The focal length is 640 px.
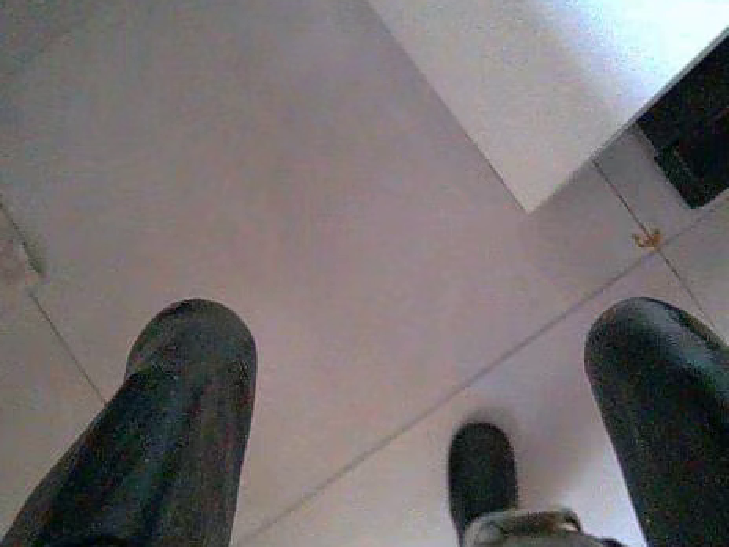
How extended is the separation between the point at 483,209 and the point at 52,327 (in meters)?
0.473

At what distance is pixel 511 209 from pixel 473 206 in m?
0.038

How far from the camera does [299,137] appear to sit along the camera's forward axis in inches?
26.40

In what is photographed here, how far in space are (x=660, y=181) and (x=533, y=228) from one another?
138 mm

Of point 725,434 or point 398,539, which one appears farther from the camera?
point 398,539

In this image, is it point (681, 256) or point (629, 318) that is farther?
point (681, 256)

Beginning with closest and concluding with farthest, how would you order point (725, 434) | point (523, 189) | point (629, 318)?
point (725, 434)
point (629, 318)
point (523, 189)

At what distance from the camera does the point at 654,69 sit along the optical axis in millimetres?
298

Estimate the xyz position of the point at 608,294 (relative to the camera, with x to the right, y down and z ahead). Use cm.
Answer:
(24.6, 2.1, 63.4)

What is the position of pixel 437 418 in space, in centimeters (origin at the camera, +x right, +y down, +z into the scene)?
(7.4, 14.7, 63.8)

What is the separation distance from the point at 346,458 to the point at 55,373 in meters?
0.324

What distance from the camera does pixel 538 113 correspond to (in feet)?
1.448

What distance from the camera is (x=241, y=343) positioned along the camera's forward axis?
0.326ft

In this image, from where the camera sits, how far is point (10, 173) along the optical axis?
27.89 inches

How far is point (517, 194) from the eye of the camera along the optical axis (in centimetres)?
62.6

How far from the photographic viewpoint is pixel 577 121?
1.291 feet

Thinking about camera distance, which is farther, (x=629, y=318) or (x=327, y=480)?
(x=327, y=480)

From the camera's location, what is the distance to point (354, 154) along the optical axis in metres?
0.664

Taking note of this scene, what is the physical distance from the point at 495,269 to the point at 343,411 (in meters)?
0.211

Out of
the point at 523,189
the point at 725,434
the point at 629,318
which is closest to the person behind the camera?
the point at 725,434

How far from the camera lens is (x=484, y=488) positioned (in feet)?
1.956

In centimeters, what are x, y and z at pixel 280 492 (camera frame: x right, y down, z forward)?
(-8.6, 22.4, 64.4)

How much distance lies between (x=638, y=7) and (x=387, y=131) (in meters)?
0.395
